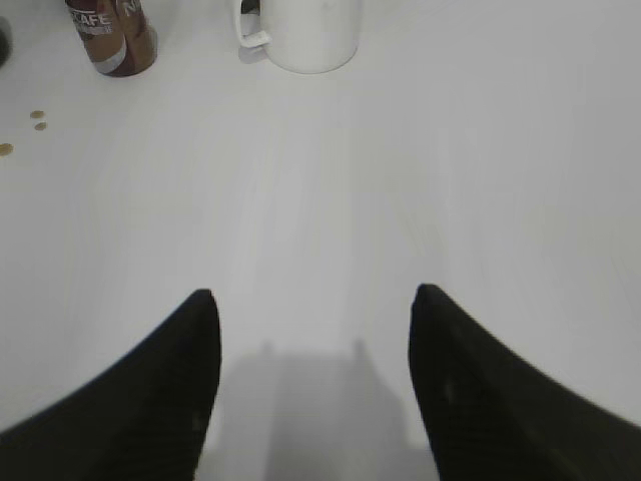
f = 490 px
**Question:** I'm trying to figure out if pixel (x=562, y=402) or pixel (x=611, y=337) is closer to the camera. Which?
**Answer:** Pixel (x=562, y=402).

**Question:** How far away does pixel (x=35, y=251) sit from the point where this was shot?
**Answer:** About 33.1 centimeters.

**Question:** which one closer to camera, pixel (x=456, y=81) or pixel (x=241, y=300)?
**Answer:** Pixel (x=241, y=300).

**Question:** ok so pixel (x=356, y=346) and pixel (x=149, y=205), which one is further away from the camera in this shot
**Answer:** Pixel (x=149, y=205).

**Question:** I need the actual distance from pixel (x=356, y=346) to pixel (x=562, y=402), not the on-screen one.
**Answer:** About 23.3 centimeters.

